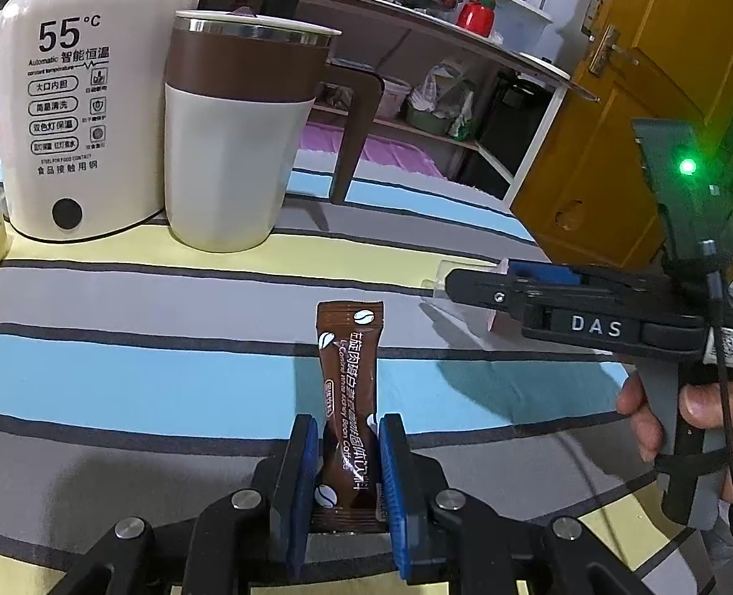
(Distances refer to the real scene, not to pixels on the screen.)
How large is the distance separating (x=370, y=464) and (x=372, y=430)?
1.1 cm

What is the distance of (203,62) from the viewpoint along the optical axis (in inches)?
5.61

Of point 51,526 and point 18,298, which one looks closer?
point 51,526

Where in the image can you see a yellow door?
[669,73]

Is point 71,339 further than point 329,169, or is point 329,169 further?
point 329,169

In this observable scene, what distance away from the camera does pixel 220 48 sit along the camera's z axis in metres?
0.14

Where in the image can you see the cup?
[497, 318]

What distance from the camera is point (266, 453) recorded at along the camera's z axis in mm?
137

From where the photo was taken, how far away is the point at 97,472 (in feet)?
0.35

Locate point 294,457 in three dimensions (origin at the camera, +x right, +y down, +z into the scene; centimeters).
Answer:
(-1.8, 4.1, 9.1)

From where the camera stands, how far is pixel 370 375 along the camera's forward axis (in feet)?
0.42

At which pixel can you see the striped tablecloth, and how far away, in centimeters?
[135,351], 15.1 centimeters

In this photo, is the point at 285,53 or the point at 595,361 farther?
the point at 595,361

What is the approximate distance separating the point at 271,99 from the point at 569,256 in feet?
4.64

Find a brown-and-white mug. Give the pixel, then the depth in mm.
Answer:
(236, 136), 169 mm

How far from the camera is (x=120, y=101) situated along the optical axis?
0.15 meters

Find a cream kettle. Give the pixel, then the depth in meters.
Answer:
(92,105), 0.145 meters

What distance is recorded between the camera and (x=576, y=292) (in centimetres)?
13.9

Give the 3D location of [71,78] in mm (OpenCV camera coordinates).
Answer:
(-146, -116, 129)

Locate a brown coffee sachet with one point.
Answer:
(349, 376)

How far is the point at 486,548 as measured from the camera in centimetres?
5.9

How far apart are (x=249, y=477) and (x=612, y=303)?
15.3 centimetres

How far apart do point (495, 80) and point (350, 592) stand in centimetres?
141.5
